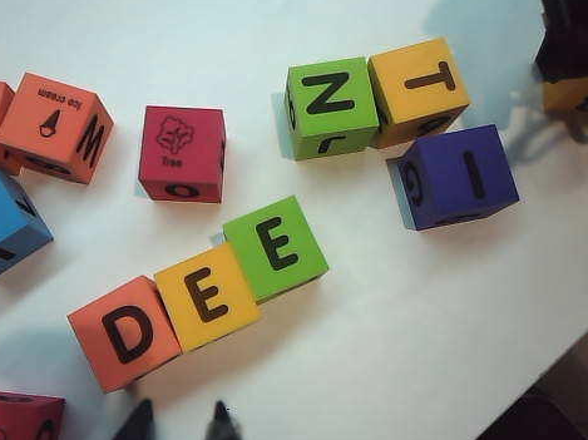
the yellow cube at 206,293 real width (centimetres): 5.0
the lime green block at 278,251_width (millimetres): 47
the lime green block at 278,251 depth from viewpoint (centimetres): 34.3
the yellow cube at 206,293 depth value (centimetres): 33.8
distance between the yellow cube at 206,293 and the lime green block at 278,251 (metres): 0.050
